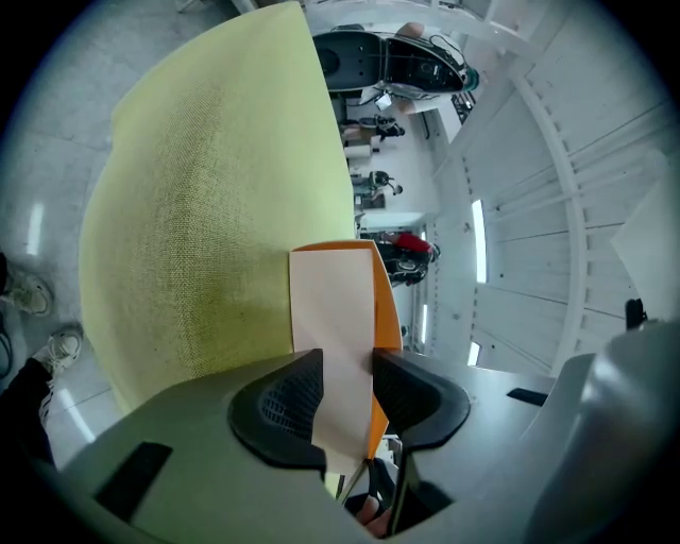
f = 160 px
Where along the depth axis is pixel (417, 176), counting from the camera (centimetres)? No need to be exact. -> 371
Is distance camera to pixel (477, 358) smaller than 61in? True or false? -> False.
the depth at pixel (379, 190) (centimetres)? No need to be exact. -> 386
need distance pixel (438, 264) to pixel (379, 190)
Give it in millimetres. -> 2502
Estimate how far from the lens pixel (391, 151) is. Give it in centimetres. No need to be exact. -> 367
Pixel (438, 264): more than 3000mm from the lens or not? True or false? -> True.
